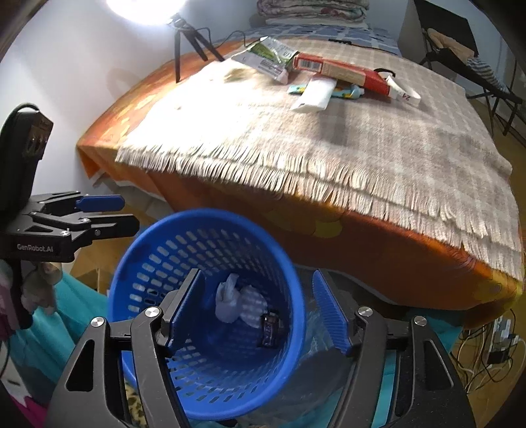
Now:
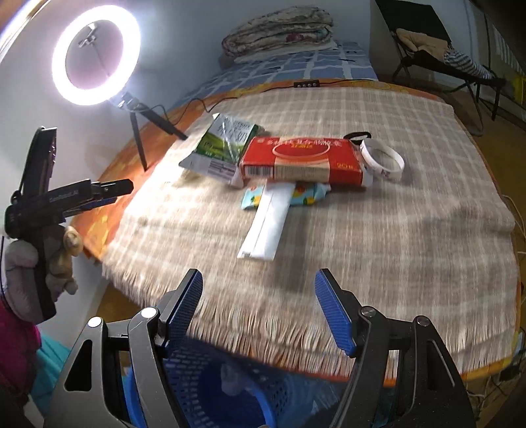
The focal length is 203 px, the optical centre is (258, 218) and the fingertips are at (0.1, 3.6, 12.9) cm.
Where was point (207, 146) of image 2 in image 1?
[260, 51]
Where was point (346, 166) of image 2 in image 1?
[377, 79]
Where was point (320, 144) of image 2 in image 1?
[355, 66]
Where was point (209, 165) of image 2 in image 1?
[260, 62]
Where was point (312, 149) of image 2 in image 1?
[350, 66]
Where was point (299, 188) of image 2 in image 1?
[338, 87]
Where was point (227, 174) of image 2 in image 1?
[274, 72]
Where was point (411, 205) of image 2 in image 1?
[427, 121]
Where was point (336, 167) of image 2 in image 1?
[370, 77]
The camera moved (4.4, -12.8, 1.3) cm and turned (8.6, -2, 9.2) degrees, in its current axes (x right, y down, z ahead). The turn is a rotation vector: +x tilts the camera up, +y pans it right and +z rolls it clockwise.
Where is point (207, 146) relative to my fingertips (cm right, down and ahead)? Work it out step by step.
In image 1: (260, 51)
Lens distortion: too large to triangulate
Depth by eye ≈ 27.2 cm
Right of the camera ≈ -7.3 cm
Down from the camera ≈ -10.4 cm
From the fingertips = (right, down, depth) − fingertips = (-7.3, -10.4, 27.2) − (0.1, 3.6, 12.9) = (-7.4, -14.0, 14.3) cm
Between the fingers? no
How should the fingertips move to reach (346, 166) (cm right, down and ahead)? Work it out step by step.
In image 1: (377, 79)
Lens distortion: too large to triangulate
Depth by eye ≈ 20.1 cm
Right of the camera ≈ 9.6 cm
Down from the camera ≈ -5.7 cm
From the fingertips = (right, down, depth) − fingertips = (9.6, -5.7, 20.1) − (0.1, 3.6, 12.9) = (9.5, -9.3, 7.2) cm
Between the fingers? no
